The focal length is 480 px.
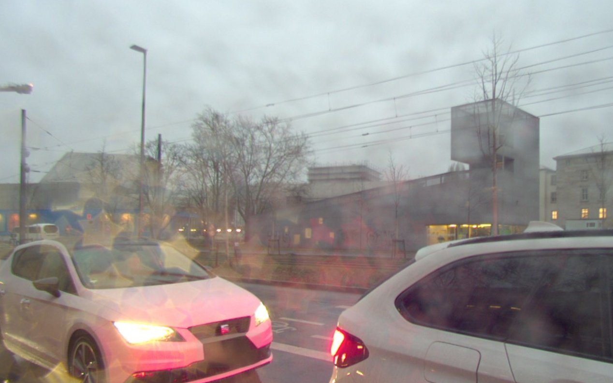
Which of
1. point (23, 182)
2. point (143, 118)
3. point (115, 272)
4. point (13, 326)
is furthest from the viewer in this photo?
point (23, 182)

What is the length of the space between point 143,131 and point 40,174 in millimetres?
20641

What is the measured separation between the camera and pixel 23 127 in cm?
3633

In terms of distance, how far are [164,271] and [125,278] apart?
21.4 inches

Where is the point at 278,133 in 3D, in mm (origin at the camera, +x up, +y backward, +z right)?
(9165, -81309, -4383)

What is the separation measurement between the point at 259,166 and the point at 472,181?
3941 centimetres

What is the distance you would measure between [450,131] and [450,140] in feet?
2.67

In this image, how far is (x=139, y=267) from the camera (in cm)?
622

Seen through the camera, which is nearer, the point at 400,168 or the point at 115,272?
the point at 115,272

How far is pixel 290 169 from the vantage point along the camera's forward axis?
8097cm

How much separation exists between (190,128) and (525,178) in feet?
174

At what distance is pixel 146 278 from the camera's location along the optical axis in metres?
6.30

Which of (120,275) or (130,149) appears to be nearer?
(120,275)

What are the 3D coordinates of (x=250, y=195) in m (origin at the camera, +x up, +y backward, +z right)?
(-0.72, -76.34, -8.46)

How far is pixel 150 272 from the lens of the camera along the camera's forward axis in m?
6.37

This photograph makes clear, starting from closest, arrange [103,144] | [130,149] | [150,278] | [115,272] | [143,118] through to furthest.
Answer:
[150,278] → [115,272] → [143,118] → [103,144] → [130,149]

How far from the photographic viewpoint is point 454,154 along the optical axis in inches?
1749

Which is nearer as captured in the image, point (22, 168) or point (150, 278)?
point (150, 278)

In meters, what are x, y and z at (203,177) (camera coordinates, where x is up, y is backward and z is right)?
(1.76, -68.27, -13.94)

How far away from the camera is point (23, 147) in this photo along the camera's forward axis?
36227mm

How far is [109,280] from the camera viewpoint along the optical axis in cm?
694

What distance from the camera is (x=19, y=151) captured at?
1424 inches

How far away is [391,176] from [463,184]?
2030 cm
